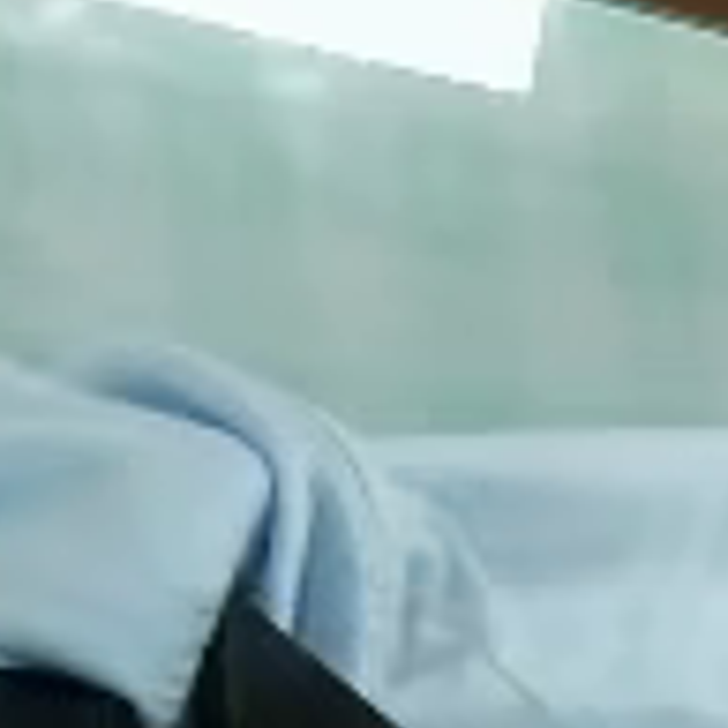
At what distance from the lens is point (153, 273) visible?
45.3cm

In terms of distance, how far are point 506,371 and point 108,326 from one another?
127 millimetres

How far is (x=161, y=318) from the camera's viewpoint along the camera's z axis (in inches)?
17.72

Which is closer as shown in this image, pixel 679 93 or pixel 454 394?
pixel 454 394

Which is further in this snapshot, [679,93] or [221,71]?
[679,93]

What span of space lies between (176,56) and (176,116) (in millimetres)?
18

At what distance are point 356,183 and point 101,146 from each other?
0.080 meters

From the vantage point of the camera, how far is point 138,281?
45.0 cm

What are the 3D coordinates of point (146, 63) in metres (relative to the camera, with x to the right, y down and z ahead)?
(-0.057, -0.079, 0.473)

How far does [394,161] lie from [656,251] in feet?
0.326

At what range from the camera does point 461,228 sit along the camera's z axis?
0.521 metres

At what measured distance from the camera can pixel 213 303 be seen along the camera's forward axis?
46.2 centimetres

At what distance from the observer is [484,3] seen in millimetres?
557

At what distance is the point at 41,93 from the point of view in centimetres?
45.0

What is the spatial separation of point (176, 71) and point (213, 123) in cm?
1.7

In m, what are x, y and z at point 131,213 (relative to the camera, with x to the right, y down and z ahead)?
(-0.059, -0.038, 0.455)

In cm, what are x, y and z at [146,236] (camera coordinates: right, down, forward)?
(-5.5, -3.2, 45.6)

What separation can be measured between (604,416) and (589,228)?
60mm

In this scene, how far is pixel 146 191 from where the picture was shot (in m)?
0.460

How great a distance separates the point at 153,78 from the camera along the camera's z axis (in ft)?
1.550
